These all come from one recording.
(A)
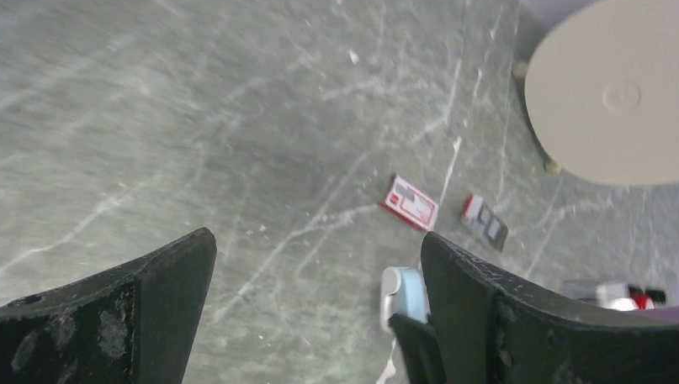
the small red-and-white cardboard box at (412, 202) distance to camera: 417 mm.
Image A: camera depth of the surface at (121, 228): 295 mm.
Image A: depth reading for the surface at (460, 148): 483 mm.
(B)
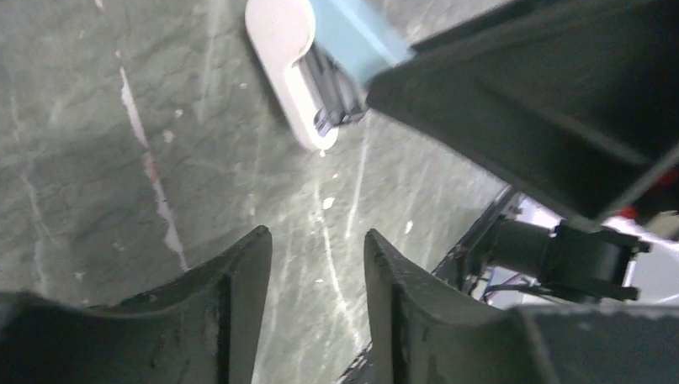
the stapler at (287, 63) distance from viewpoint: 129 mm.
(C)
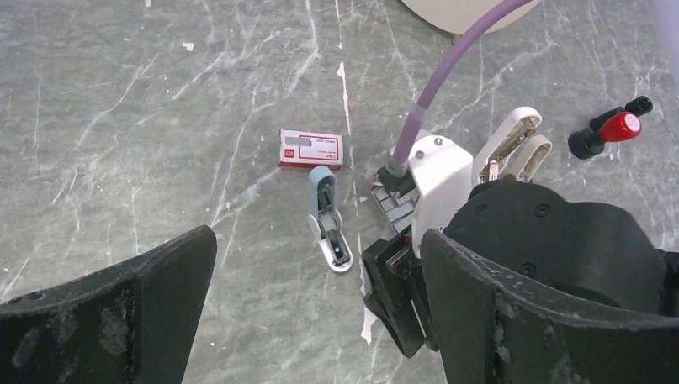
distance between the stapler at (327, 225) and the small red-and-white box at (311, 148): 85 mm.
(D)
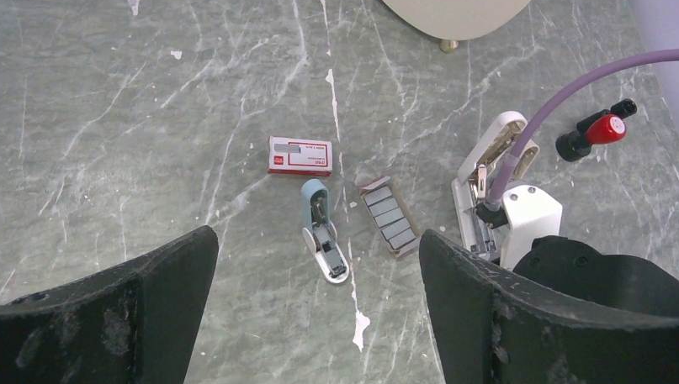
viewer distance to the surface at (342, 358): 355 mm.
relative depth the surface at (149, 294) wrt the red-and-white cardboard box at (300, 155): -298 mm.
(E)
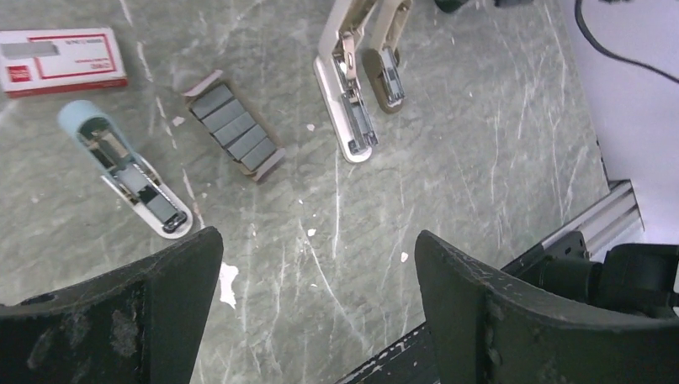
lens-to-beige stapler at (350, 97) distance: 322 mm.
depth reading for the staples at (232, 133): 289 mm.
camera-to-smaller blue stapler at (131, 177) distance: 240 mm.
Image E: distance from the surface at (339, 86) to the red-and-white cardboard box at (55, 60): 204 mm.
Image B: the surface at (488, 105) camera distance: 110 mm.
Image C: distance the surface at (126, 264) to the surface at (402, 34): 480 mm.
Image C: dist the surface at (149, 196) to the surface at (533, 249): 330 mm.
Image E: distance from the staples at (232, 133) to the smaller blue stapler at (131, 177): 82 mm.
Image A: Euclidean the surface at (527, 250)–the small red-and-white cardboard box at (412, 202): 227 mm.
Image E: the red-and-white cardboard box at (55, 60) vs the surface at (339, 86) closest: The red-and-white cardboard box at (55, 60).
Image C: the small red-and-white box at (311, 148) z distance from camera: 390 mm.
